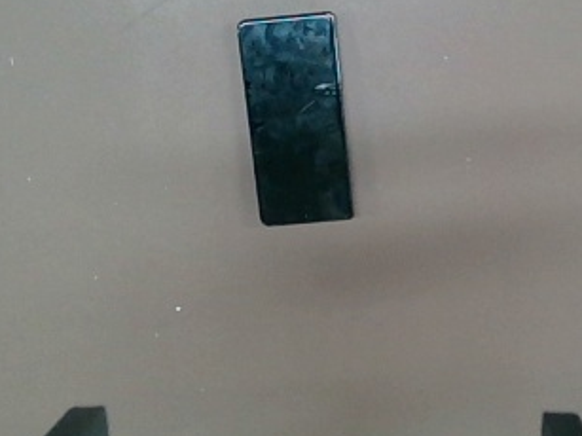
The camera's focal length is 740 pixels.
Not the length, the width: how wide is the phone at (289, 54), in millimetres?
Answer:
70 mm
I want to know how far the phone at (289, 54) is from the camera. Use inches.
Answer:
21 in
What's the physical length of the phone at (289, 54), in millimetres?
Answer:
156 mm
